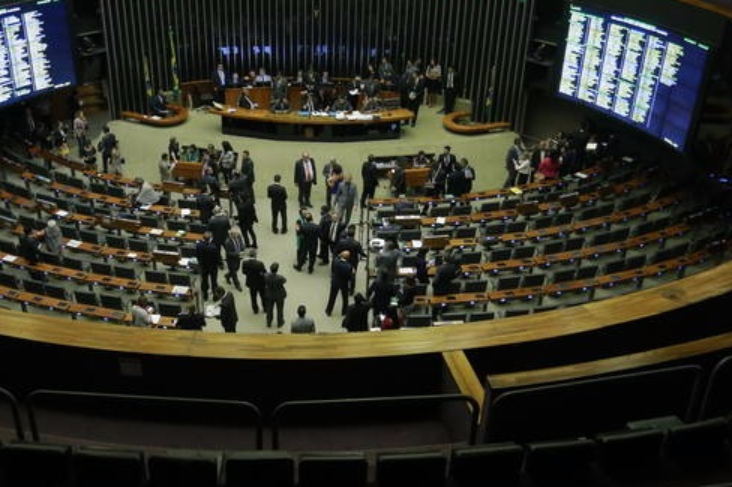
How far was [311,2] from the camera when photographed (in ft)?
60.6

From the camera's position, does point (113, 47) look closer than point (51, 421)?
No

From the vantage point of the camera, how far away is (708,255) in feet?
37.2

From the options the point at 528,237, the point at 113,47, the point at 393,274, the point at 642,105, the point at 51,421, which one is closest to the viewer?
the point at 51,421

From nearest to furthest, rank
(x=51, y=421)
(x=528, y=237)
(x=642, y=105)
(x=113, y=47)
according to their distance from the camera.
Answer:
(x=51, y=421), (x=528, y=237), (x=642, y=105), (x=113, y=47)

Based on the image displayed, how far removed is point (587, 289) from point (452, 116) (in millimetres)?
8506

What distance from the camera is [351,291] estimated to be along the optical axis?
10.1m

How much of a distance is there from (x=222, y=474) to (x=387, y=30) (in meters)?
15.7

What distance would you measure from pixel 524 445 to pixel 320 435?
1.38 metres

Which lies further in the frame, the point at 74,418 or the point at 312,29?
the point at 312,29

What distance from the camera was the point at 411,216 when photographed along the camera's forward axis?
12614 millimetres

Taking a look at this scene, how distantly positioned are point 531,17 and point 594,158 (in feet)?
11.2

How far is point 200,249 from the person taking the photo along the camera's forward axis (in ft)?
32.7

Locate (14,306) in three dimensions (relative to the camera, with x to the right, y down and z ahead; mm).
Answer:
(-4804, 864, 9912)

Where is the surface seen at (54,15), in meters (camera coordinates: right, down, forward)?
(-6.57, -4.82, 15.36)

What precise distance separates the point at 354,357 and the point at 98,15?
14.4 m

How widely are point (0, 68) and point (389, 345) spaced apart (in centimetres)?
1246

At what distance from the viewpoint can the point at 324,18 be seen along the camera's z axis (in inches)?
734

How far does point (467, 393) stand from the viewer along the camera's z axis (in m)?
5.03

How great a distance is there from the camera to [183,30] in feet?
59.1

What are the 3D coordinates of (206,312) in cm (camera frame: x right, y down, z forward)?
(-213, 92, 991)

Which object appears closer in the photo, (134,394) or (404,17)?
(134,394)

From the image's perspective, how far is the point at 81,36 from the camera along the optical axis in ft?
54.7
